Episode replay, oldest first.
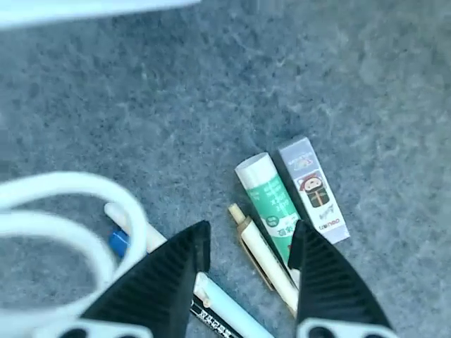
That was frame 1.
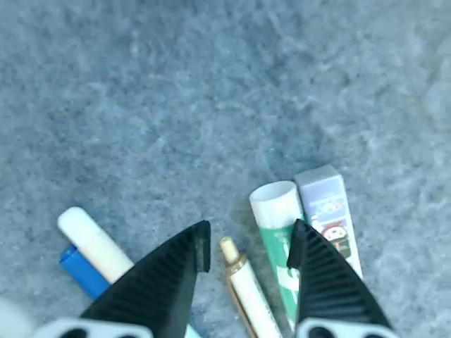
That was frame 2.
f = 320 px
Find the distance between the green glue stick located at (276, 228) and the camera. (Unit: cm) 12cm
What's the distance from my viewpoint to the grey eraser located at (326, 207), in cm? 12cm
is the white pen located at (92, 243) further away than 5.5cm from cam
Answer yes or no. yes
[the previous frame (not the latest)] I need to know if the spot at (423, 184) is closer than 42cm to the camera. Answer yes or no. yes
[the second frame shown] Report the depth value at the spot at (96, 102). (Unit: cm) 13cm
